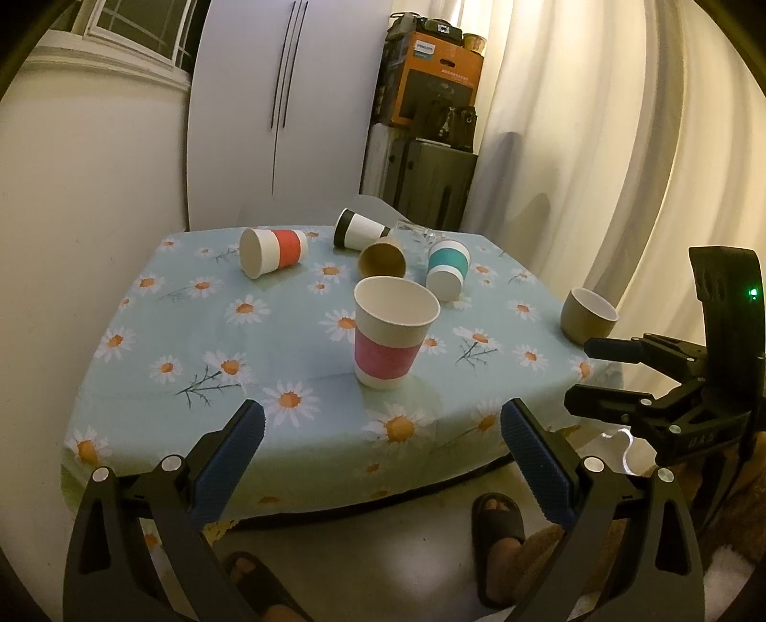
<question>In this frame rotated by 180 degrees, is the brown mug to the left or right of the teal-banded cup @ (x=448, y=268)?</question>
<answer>left</answer>
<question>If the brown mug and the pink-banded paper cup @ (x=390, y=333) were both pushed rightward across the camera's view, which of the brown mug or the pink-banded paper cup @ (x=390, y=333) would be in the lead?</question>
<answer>the brown mug</answer>
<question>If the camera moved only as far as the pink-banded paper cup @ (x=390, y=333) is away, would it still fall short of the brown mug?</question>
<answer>yes</answer>
